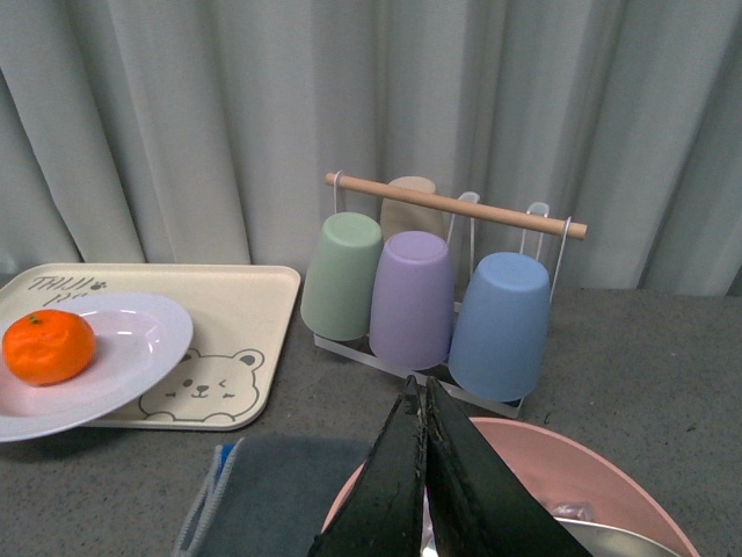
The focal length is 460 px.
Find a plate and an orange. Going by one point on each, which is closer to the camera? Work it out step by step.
Plate: at (143, 330), depth ≈ 51.8 cm
Orange: at (50, 342), depth ≈ 43.5 cm
Compare the depths: 43.5 < 51.8
Closer to the camera: orange
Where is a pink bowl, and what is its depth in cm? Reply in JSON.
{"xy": [560, 470], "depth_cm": 29.3}
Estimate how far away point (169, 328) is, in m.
0.498
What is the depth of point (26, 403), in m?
0.426
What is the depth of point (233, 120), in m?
0.535
